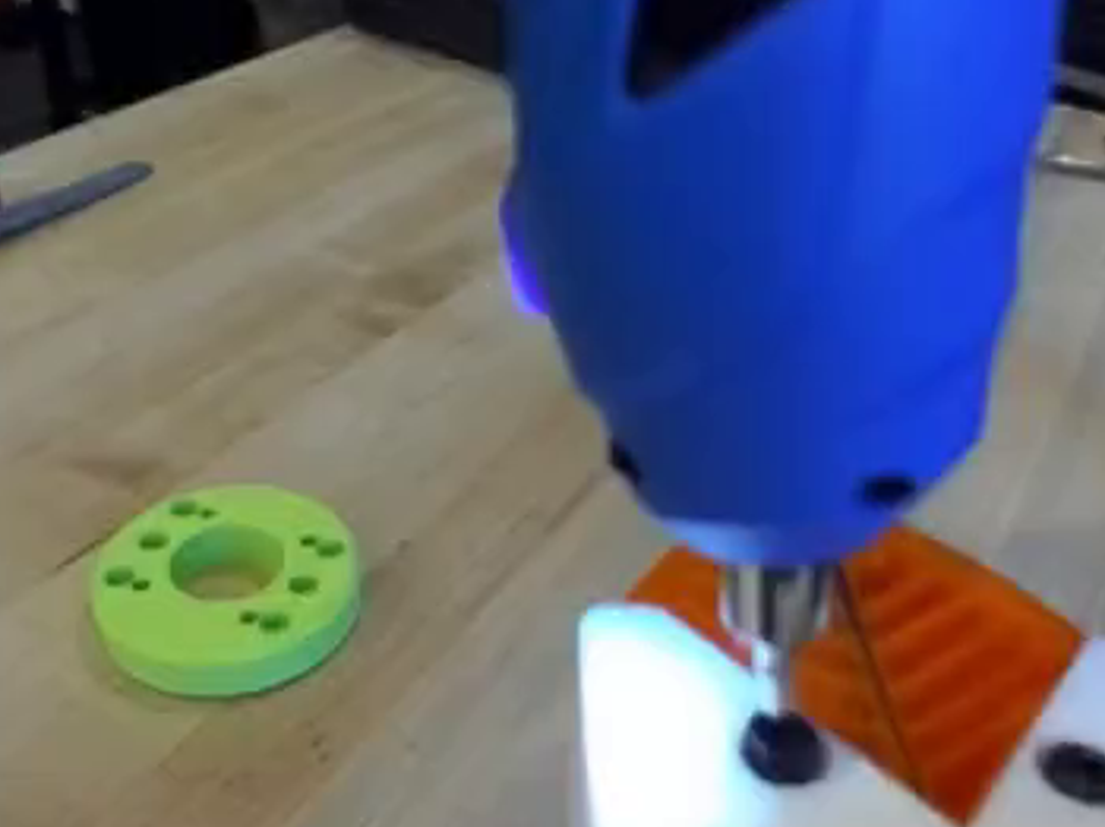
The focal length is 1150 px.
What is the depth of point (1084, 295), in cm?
61.3
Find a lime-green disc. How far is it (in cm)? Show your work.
Pixel: (225, 594)
Endpoints: (93, 591), (358, 591)
Span in pixels = 358 − 93 = 265 px
Real span ≈ 8.6 cm
Distance = focal length × real span ÷ span in pixels = 1150 × 8.6 ÷ 265 = 37.3 cm
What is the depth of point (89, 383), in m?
0.505
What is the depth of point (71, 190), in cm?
64.5
